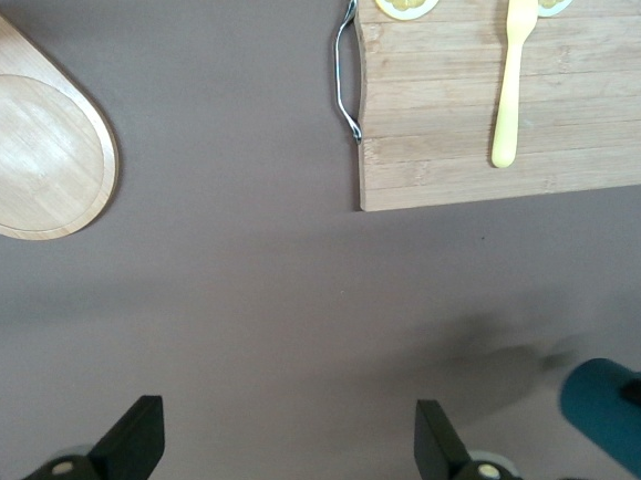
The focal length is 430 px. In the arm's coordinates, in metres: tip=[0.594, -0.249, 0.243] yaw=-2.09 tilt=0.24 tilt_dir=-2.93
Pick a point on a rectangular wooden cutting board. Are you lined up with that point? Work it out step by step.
Rectangular wooden cutting board: pixel (595, 58)
Going straight down, the gripper lands at: (261, 259)
Gap right in the image: about 0.305 m
Gap up in the image: about 0.174 m
Image right, in the arm's axes = (cos(yaw), sin(yaw)) = (cos(-2.09), sin(-2.09)) = (-0.496, -0.868)
Image up, in the arm's axes = (-sin(yaw), cos(yaw)) = (0.868, -0.496)
Move = gap right * image right + gap up * image up = 0.305 * (-0.496, -0.868) + 0.174 * (0.868, -0.496) = (0.000, -0.351) m
Goal = tip + move = (0.594, -0.249) + (0.000, -0.351) = (0.594, -0.600) m
Distance to move = sqrt(0.000^2 + (-0.351)^2) = 0.351 m
Lined up (within 0.02 m)? 0.351 >= 0.02, so no
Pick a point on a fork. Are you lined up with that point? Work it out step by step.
Fork: pixel (504, 154)
Going straight down, the gripper lands at: (261, 259)
Gap right in the image: about 0.222 m
Gap up in the image: about 0.092 m
Image right, in the arm's axes = (cos(yaw), sin(yaw)) = (cos(-2.09), sin(-2.09)) = (-0.496, -0.868)
Image up, in the arm's axes = (-sin(yaw), cos(yaw)) = (0.868, -0.496)
Move = gap right * image right + gap up * image up = 0.222 * (-0.496, -0.868) + 0.092 * (0.868, -0.496) = (-0.030, -0.238) m
Goal = tip + move = (0.594, -0.249) + (-0.030, -0.238) = (0.564, -0.487) m
Distance to move = sqrt((-0.030)^2 + (-0.238)^2) = 0.240 m
Lined up (within 0.02 m)? 0.240 >= 0.02, so no
